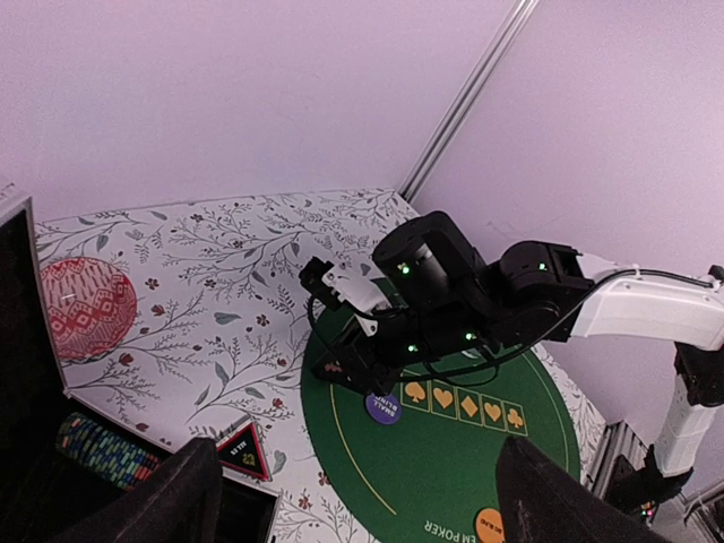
Q: How much distance separates the camera from the spot at column 543, row 259?
A) 280 mm B) 489 mm
A: A
Q: Could you tell me how far apart the spot at column 242, row 338 and the spot at column 359, row 509 really are?
A) 226 mm B) 382 mm
A: A
Q: Camera distance of the spot at column 425, row 448?
A) 419 mm B) 196 mm
A: A
Q: What's the depth to the spot at column 167, row 209?
A) 508 mm B) 239 mm C) 348 mm
A: A
Q: Between the spot at column 328, row 377 and the spot at column 359, row 509, which is at greater depth?
A) the spot at column 359, row 509 B) the spot at column 328, row 377
A: B
Q: Determine whether the spot at column 272, row 143 is located at a distance greater than 300 mm from the camera.
A) Yes B) No
A: A
